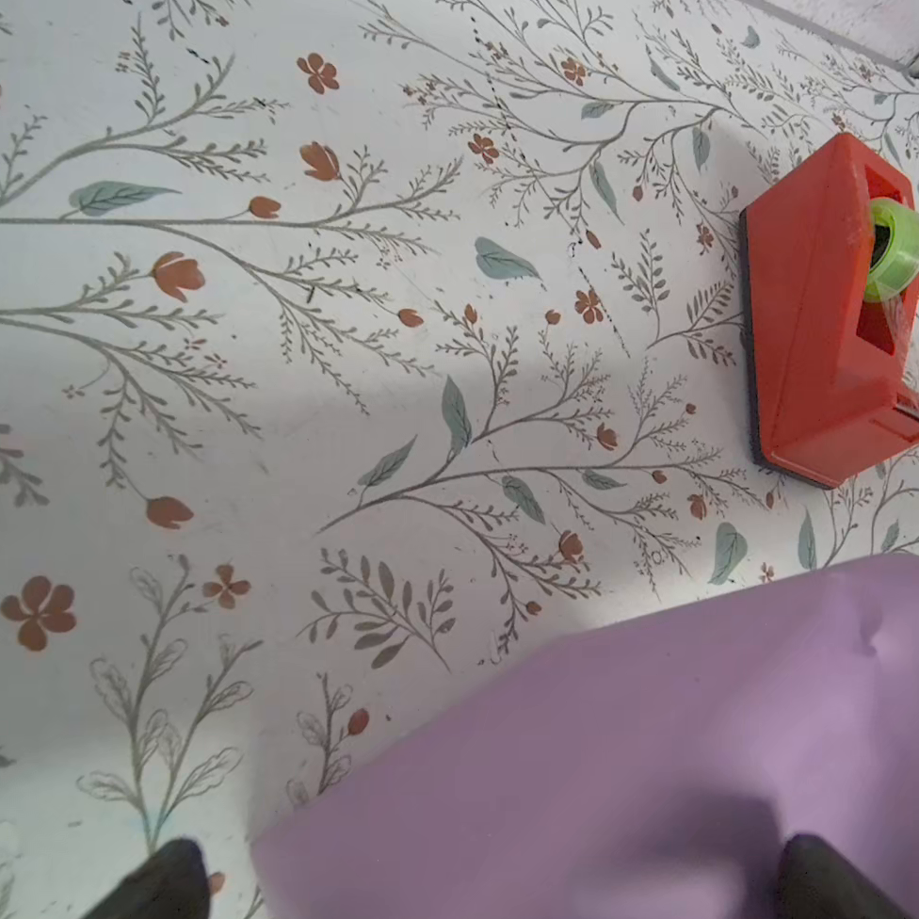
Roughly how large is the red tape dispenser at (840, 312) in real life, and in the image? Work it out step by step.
Physical size ≈ 15.9 cm
Edges: (828, 142), (852, 475)
Size in the image = √((852 − 828)² + (475 − 142)²) = 334 px
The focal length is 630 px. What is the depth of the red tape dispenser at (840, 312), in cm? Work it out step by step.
Distance = focal length × physical size ÷ size in the image = 630 × 15.9 ÷ 334 = 30.0 cm
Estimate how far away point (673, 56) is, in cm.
38.6
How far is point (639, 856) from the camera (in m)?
0.09
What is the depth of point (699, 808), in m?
0.09
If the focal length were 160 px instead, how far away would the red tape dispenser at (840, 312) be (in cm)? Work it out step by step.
Distance = focal length × physical size ÷ size in the image = 160 × 15.9 ÷ 334 = 7.6 cm
